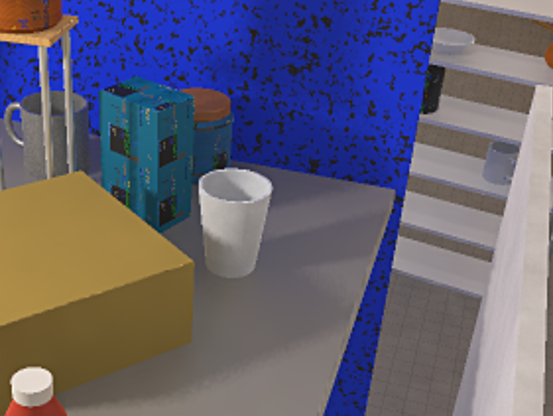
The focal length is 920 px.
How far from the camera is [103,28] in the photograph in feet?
4.295

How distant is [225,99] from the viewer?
122.1 cm

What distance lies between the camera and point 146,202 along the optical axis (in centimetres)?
109.2

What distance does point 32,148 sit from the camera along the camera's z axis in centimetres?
119.2

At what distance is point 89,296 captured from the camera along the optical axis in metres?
0.812

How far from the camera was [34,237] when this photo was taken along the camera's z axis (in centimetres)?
89.2

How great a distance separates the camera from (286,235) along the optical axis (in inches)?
44.50

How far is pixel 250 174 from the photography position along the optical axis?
41.11 inches

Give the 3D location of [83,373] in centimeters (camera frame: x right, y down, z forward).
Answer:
(-18.2, 15.5, 84.6)

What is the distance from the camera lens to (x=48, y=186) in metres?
0.987
